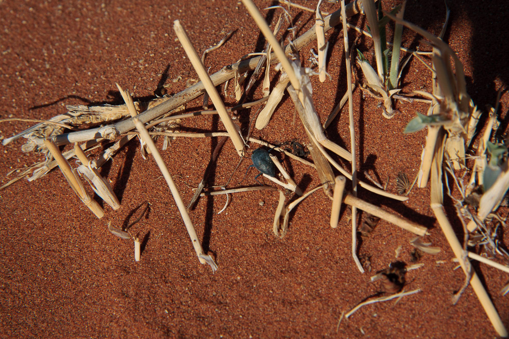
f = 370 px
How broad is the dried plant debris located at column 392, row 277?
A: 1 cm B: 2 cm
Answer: A: 1 cm
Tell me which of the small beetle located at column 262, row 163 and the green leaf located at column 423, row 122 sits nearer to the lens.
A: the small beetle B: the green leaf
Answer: B: the green leaf
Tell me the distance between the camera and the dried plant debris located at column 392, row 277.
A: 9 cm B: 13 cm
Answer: B: 13 cm
